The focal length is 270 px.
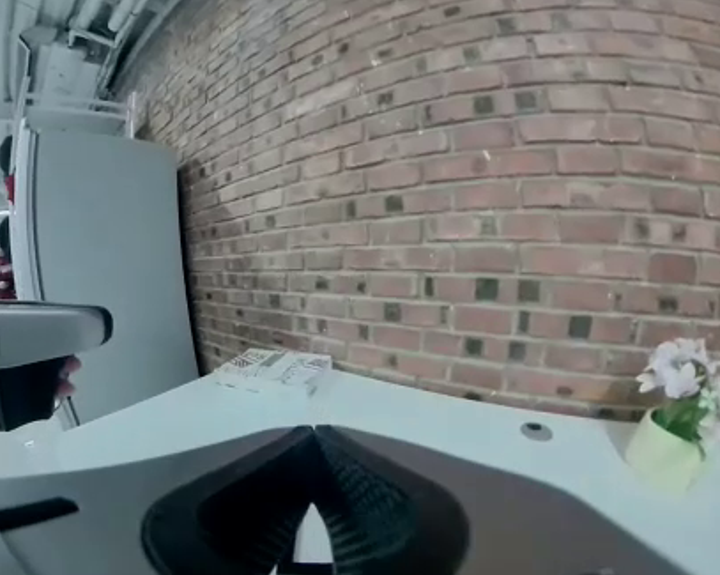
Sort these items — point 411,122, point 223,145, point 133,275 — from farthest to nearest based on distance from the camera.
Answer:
1. point 223,145
2. point 133,275
3. point 411,122

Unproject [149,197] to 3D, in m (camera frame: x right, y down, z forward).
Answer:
(-0.719, -0.328, 0.725)

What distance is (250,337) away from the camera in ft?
2.747

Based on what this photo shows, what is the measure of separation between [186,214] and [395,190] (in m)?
0.869

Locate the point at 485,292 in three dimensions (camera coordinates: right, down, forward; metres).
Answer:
(0.242, 0.009, 0.500)

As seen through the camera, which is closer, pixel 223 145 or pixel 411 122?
pixel 411 122

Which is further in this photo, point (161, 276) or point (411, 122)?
point (161, 276)

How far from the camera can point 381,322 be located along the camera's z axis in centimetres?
61.0

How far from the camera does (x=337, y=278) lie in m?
0.647

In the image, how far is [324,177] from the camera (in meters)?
0.620

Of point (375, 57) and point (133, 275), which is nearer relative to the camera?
point (375, 57)

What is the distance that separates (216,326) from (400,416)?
0.787m

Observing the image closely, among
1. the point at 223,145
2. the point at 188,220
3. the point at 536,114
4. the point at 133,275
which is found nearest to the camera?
the point at 536,114

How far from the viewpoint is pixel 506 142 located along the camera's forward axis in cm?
43.8

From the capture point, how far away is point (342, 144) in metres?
0.585

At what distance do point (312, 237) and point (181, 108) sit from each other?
0.924 m

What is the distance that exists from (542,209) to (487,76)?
273 mm

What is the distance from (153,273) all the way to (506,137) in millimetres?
1058

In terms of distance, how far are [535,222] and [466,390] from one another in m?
0.356

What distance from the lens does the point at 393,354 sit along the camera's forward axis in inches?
23.86

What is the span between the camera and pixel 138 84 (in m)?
1.049

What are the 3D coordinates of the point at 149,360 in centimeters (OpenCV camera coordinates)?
(-72.5, 25.3, 72.6)

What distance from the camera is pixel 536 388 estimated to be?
18.47 inches
